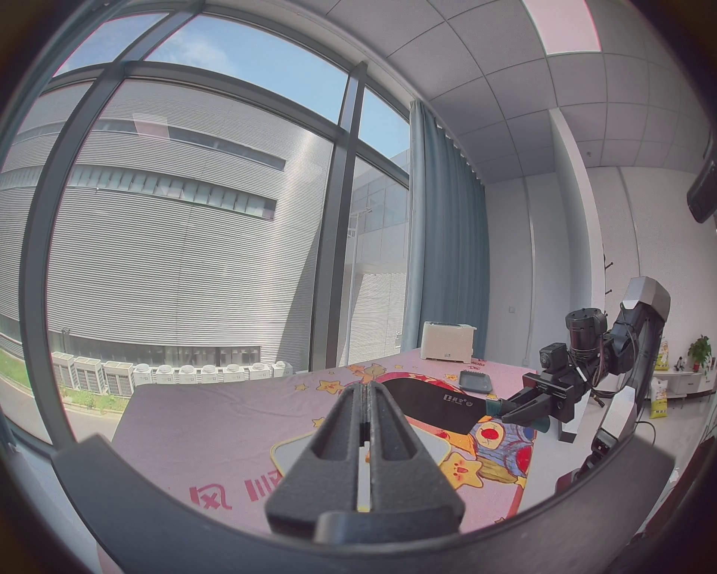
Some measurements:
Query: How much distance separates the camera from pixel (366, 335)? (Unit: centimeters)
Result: Approx. 131.1 centimeters
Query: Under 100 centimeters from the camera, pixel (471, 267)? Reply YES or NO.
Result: NO
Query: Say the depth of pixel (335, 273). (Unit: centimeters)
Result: Approx. 95.7 centimeters
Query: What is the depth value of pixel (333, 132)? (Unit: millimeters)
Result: Approx. 1028 millimeters
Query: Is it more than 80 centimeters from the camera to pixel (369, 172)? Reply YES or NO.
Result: YES
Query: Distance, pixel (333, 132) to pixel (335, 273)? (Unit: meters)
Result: Approx. 0.908 meters
